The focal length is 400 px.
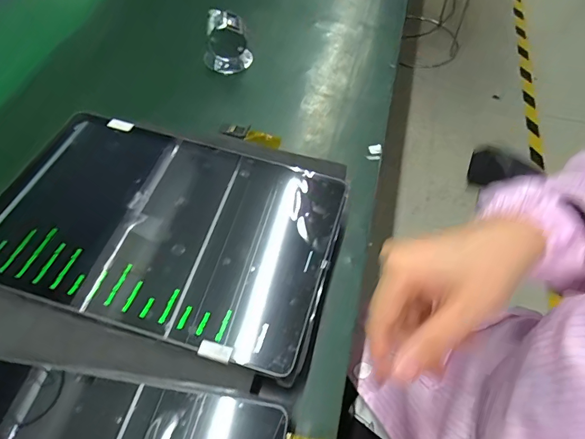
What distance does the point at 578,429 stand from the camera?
187 mm

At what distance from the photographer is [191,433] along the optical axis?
0.759 feet

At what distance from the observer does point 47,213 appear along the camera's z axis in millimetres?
311

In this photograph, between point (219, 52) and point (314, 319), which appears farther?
point (219, 52)

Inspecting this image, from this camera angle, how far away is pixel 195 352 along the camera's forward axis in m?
0.258

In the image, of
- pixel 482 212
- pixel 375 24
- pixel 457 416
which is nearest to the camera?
pixel 482 212

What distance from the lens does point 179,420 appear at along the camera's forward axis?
0.773ft

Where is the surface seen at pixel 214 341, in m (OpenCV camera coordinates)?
(-0.050, 0.078, 0.261)

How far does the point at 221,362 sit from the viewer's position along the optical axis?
0.842 feet

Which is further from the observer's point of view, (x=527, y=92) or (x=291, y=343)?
(x=527, y=92)

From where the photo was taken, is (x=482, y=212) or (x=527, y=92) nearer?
(x=482, y=212)

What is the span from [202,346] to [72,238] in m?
0.131

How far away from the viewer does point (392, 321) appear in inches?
9.80

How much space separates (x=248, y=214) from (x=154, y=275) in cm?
8.2

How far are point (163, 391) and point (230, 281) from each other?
80 millimetres

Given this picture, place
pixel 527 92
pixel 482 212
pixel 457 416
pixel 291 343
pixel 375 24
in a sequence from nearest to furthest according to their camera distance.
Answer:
1. pixel 291 343
2. pixel 482 212
3. pixel 457 416
4. pixel 375 24
5. pixel 527 92

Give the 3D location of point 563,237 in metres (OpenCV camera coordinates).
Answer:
(0.172, 0.012, 0.251)

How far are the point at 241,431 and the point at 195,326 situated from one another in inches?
2.78

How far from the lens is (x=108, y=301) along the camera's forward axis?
27.5cm

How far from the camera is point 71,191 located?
0.323 meters

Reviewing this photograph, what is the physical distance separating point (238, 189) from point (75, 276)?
0.133 meters

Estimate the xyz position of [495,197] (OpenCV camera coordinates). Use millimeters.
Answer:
(146, -16, 285)
